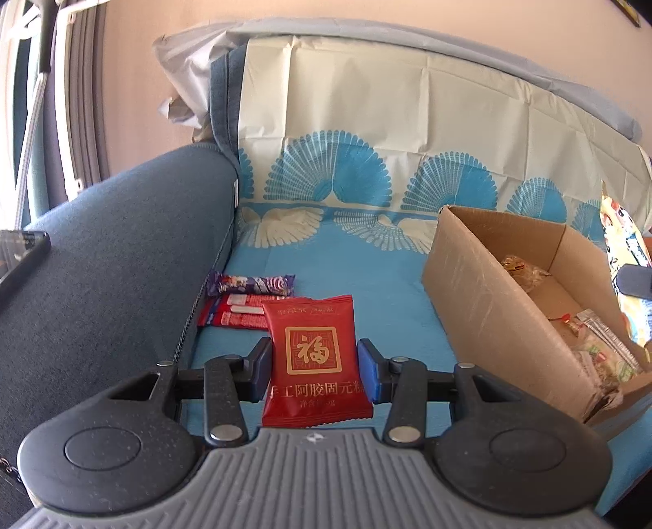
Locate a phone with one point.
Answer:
(20, 252)

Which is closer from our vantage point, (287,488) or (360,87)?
(287,488)

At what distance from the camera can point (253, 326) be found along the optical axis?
0.348m

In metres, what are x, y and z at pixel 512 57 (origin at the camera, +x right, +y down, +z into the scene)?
(0.590, -0.649, 0.591)

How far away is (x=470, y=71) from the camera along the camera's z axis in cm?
54.7

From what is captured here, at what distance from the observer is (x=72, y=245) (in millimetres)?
168

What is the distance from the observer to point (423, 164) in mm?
612

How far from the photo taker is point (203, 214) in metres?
0.367

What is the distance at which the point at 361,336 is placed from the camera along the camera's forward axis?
352 mm

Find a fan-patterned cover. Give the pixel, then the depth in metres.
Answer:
[408, 134], 0.592 metres

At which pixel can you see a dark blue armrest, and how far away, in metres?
(114,261), 0.190 metres

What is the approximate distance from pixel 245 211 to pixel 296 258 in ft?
0.639

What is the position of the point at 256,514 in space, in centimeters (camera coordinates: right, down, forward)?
(-1.0, 4.1, 3.8)

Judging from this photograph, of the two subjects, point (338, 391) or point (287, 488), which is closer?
point (287, 488)

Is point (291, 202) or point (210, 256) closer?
point (210, 256)

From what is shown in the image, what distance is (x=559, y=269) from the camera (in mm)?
426

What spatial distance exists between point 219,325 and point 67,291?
220 millimetres

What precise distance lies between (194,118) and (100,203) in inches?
18.45

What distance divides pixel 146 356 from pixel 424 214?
0.625 m

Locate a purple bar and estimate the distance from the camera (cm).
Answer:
[251,284], 38.6 cm

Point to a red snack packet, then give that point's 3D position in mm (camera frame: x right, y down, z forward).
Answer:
(314, 358), at (-1, 42, 144)

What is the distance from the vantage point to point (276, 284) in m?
0.398
